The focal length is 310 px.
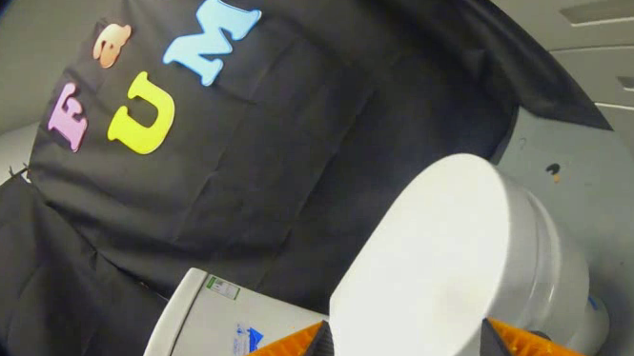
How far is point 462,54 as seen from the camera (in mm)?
962

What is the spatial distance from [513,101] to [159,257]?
1.549m

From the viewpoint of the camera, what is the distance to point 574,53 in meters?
0.231

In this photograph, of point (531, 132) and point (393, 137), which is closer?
point (531, 132)

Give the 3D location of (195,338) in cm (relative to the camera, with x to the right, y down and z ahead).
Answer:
(-20.4, 26.2, 39.0)

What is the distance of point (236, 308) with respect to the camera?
48.2cm

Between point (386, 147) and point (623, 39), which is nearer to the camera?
point (623, 39)

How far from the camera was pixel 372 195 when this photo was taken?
106.4 cm

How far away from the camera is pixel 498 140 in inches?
39.83

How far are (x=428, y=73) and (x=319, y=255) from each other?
0.845 metres

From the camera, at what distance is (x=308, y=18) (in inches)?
39.63

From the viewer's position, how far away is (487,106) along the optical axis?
3.280ft

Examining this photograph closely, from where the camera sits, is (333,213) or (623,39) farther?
(333,213)

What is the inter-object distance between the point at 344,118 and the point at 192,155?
57.8cm

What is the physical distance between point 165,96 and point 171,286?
837mm

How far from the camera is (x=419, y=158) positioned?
1.035 m

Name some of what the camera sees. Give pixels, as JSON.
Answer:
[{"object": "glossy lid", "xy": [420, 288]}]

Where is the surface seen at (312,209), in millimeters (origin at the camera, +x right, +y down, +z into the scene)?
(-19, 125, 1086)
